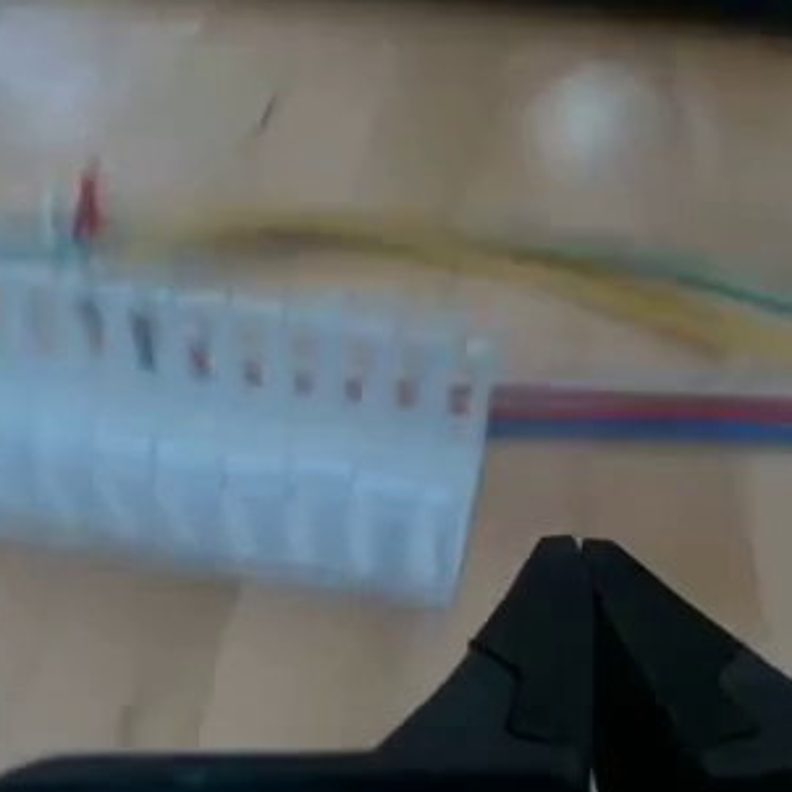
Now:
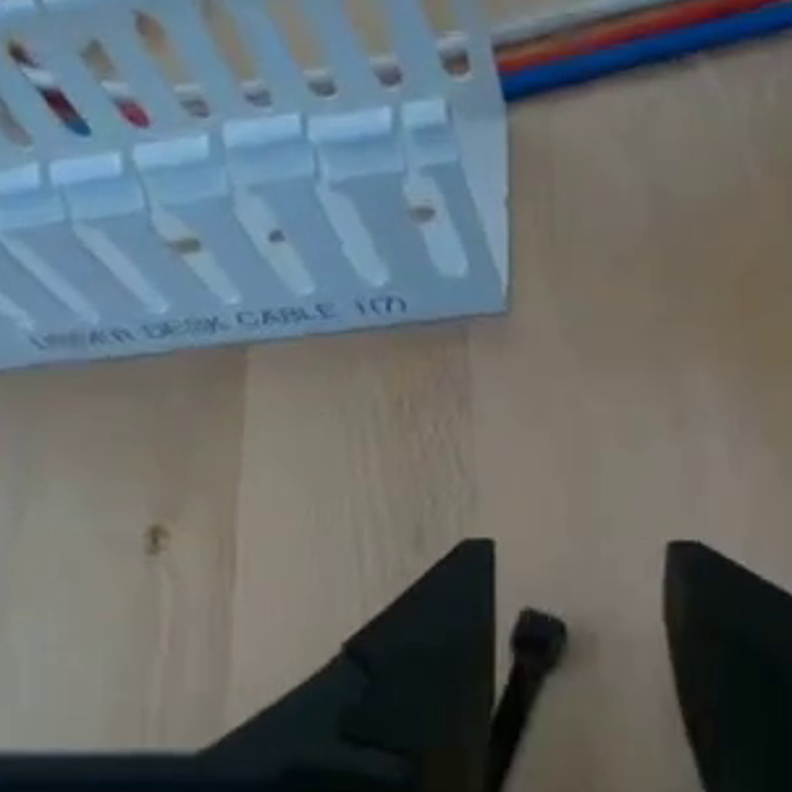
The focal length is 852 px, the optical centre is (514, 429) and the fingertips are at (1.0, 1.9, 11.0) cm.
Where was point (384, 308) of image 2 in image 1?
[359, 583]
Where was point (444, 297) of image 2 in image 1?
[406, 589]
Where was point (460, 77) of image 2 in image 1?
[459, 414]
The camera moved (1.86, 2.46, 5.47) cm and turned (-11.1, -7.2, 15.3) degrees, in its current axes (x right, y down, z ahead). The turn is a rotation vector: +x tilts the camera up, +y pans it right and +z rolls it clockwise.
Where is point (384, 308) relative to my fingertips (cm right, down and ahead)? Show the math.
In image 1: (359, 583)
Lens distortion: small
Corrected for the turn = (359, 583) rotated by (11.1, 7.2, -15.3) degrees = (492, 437)
Shift in y = 437 - 308 = 129 px
Pixels from centre = 437 - 429 = 8 px
Depth = (focal length * move down - pixels from centre * move ahead) / shift = (852 * 2.46 - 8 * 5.47) / 129 = (2095.92 - 43.76) / 129 = 2052.16 / 129 = 15.9 cm
Right of the camera = (x - centre x) * depth / focal length = (384 - 514) * 15.9 / 852 = -2.4 cm
Down from the camera = (y - centre y) * depth / focal length = (308 - 429) * 15.9 / 852 = -2.3 cm
From the fingertips = (right, down, depth) - fingertips = (-2.4, -2.3, 15.9) - (1.0, 1.9, 11.0) = (-3.4, -4.2, 4.9) cm
Between the fingers? no
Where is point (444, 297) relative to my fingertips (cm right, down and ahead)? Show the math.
In image 1: (406, 589)
Lens distortion: small
Corrected for the turn = (406, 589) rotated by (11.1, 7.2, -15.3) degrees = (537, 431)
Shift in y = 431 - 297 = 134 px
Pixels from centre = 431 - 429 = 2 px
Depth = (focal length * move down - pixels from centre * move ahead) / shift = (852 * 2.46 - 2 * 5.47) / 134 = (2095.92 - 10.94) / 134 = 2084.98 / 134 = 15.6 cm
Right of the camera = (x - centre x) * depth / focal length = (444 - 514) * 15.6 / 852 = -1.3 cm
Down from the camera = (y - centre y) * depth / focal length = (297 - 429) * 15.6 / 852 = -2.4 cm
From the fingertips = (right, down, depth) - fingertips = (-1.3, -2.4, 15.6) - (1.0, 1.9, 11.0) = (-2.3, -4.3, 4.6) cm
Between the fingers? no
